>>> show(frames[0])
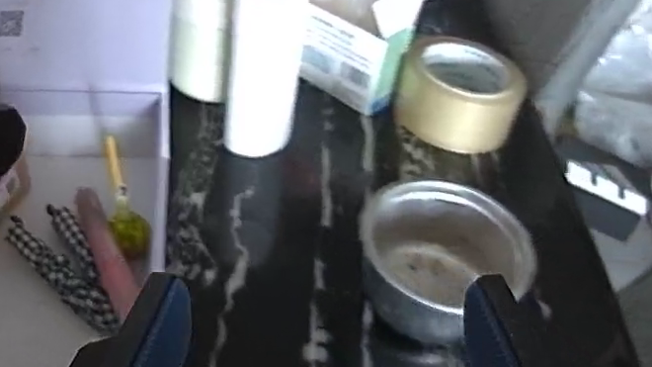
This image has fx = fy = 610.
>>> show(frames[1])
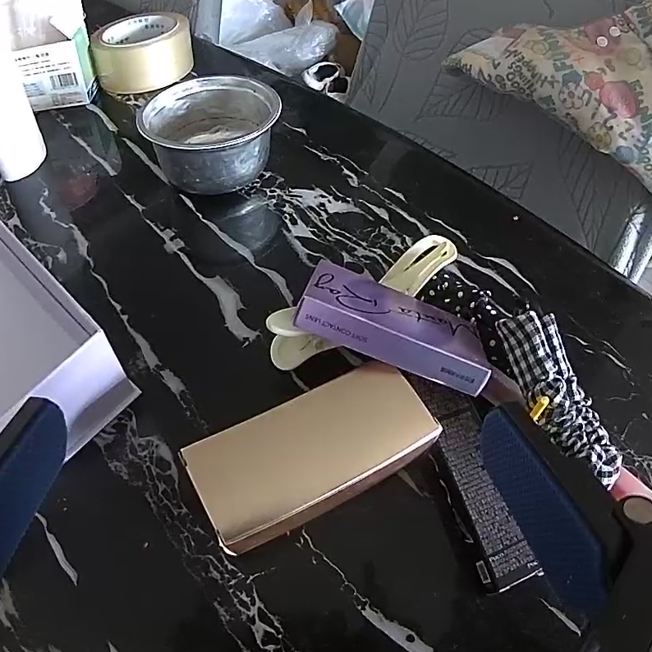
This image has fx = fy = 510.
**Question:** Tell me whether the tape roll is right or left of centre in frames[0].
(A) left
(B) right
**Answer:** B

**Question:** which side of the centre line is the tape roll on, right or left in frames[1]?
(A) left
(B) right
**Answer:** A

